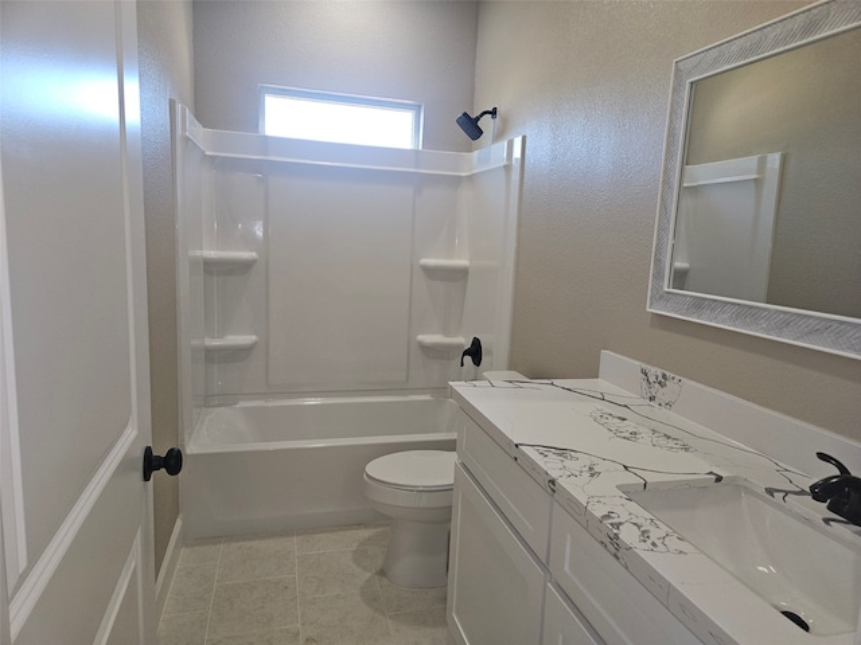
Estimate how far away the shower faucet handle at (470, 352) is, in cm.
292.0
